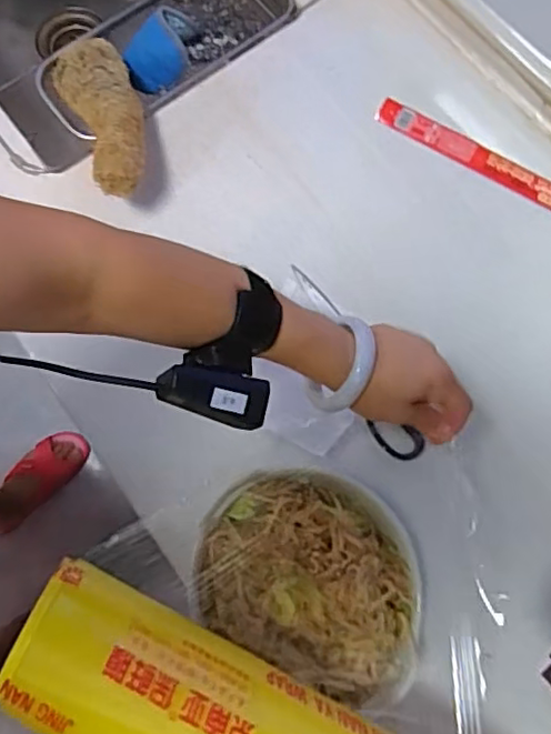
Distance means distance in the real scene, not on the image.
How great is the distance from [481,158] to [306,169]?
0.181 m

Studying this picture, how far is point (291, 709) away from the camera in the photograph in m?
0.458

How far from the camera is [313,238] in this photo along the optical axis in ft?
2.220

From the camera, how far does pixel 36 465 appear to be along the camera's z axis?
1.261 meters

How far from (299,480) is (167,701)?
21.2 centimetres

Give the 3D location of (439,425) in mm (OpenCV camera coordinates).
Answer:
(122, 38, 539)

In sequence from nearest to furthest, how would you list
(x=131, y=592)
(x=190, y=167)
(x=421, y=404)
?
(x=131, y=592), (x=421, y=404), (x=190, y=167)

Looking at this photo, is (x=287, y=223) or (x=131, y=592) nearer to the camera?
(x=131, y=592)

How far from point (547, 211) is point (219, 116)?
13.76 inches

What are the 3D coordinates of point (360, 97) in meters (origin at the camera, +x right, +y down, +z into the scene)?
(0.091, -0.290, 0.674)

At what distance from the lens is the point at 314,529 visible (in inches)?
21.95

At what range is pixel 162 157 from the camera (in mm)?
643

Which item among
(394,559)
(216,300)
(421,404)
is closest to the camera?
(216,300)

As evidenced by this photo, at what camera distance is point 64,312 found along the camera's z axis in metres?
0.358

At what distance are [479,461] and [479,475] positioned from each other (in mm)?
13

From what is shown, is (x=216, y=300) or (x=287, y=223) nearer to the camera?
(x=216, y=300)

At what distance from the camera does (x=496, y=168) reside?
677 millimetres

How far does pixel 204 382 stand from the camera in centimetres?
42.0

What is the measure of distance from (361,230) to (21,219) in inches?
17.08

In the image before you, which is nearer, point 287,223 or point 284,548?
point 284,548

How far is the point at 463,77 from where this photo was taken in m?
0.681

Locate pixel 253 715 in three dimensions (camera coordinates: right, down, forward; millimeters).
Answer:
(-16, 199, 442)

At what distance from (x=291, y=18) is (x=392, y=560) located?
1.809 ft
